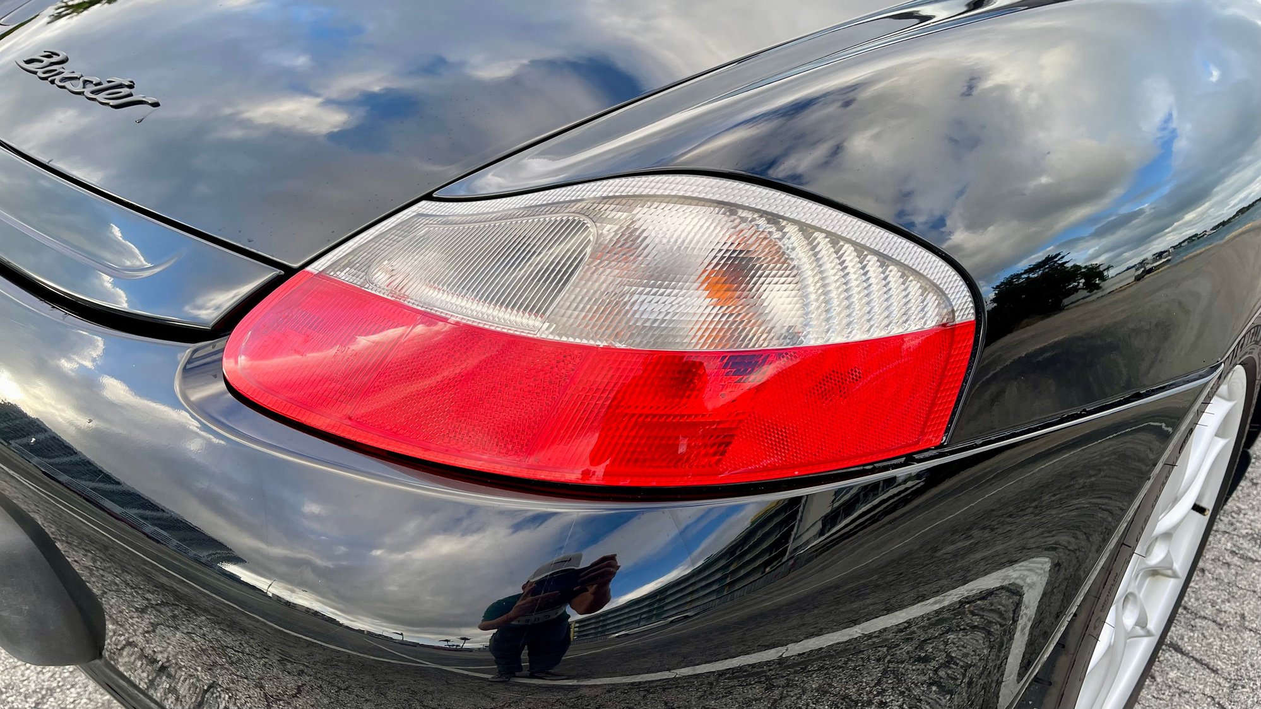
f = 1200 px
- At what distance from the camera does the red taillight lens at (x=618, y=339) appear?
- 28.2 inches.
